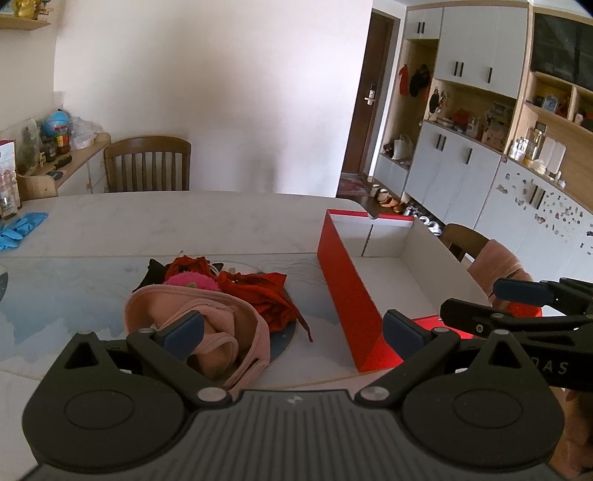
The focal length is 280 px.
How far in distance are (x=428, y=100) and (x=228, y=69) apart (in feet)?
6.626

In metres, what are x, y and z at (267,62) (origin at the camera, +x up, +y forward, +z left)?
(0.875, 1.108, 0.128)

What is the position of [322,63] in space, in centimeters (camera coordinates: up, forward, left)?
(91.0, 116.2, -14.1)

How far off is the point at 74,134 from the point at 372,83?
297.5 centimetres

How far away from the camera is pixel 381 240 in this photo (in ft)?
1.801

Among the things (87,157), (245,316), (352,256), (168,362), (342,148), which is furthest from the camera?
(342,148)

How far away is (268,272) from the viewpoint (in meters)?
0.502

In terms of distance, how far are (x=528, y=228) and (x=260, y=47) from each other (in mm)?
1928

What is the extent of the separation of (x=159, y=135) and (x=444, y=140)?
7.283ft

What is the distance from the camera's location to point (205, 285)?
32.9 centimetres

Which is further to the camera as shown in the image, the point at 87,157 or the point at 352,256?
the point at 87,157

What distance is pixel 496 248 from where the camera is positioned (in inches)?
25.74

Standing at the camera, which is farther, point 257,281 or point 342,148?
point 342,148

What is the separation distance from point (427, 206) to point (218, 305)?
251.9cm

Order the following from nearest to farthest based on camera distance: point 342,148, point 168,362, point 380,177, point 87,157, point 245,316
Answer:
1. point 168,362
2. point 245,316
3. point 87,157
4. point 342,148
5. point 380,177

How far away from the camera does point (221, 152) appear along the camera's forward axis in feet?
4.301

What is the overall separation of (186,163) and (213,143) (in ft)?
0.594

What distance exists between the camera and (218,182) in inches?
55.06

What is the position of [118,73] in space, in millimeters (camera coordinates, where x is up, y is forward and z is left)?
(820, 927, 834)

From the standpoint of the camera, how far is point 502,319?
0.372ft

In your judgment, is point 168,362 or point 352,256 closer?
point 168,362

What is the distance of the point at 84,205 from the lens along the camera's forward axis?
0.604 metres

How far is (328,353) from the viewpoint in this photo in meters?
0.371
